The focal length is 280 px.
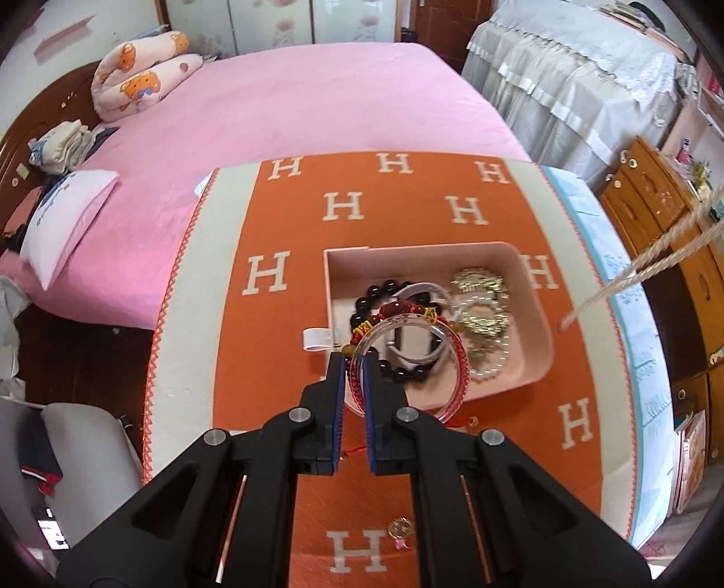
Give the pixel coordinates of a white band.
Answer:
(421, 351)

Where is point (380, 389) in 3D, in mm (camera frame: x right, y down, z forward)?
(9, 36, 92)

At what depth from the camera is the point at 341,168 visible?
39.1cm

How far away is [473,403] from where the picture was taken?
229mm

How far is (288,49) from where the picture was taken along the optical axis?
4.500ft

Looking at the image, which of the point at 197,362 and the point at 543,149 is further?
the point at 543,149

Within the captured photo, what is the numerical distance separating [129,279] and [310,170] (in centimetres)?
51.3

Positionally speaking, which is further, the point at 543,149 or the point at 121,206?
the point at 543,149

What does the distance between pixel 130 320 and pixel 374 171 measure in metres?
0.812

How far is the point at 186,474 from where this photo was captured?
5.0 cm

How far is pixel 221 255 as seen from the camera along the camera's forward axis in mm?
311

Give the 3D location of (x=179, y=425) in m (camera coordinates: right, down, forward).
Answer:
(-0.175, 0.139, 0.212)

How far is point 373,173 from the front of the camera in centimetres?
38.3

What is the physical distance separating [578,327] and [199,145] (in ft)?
3.375

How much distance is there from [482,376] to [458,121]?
837 millimetres

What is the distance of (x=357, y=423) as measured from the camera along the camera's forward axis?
8.75 inches

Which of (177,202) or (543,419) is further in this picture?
(177,202)

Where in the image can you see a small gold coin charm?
(401, 527)

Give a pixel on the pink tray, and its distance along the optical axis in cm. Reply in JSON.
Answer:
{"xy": [528, 325], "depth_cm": 23.9}

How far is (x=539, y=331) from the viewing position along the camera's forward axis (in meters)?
0.220
